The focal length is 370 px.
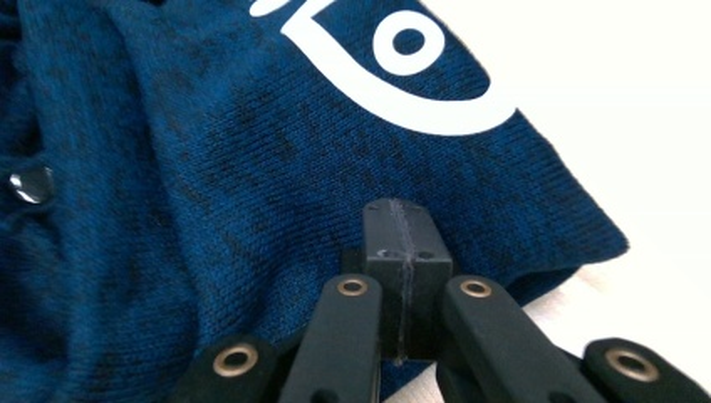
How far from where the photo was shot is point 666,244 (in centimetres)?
13.0

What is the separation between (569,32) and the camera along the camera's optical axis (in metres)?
0.184

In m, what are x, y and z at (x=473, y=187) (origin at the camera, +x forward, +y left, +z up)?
(0.102, -0.033, 0.004)

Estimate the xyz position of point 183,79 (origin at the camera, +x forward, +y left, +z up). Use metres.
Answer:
(0.133, 0.063, 0.045)

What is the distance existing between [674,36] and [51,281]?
27.8cm

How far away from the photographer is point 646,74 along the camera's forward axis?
16.8 centimetres

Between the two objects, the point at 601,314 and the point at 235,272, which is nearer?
the point at 235,272

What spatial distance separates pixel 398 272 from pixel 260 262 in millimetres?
44

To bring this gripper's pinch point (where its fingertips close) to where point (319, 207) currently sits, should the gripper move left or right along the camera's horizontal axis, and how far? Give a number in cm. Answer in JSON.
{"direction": "left", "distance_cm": 2.0}

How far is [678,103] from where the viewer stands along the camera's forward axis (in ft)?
0.523

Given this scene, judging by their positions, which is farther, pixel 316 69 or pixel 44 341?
pixel 316 69

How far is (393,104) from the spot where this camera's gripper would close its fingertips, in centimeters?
3.7

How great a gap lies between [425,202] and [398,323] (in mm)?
40

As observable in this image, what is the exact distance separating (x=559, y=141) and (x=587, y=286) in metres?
0.062

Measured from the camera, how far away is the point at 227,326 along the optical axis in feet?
0.307

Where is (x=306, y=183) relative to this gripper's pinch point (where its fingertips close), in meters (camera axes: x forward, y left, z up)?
(0.000, 0.024, 0.012)

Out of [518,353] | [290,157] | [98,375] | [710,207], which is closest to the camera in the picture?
[518,353]

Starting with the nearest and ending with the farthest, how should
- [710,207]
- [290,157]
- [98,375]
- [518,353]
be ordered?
[518,353] < [98,375] < [290,157] < [710,207]

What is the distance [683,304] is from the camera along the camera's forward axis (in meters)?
0.120

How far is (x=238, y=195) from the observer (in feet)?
0.357

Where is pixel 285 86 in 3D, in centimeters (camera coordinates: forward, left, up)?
(12.3, 2.3, 3.9)

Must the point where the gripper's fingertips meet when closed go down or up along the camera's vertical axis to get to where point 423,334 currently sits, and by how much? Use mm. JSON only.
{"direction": "down", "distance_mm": 22}

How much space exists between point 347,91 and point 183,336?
0.285 feet

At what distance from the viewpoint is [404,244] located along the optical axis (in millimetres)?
80

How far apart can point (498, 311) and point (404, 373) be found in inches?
1.54

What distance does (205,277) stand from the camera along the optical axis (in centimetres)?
9.7
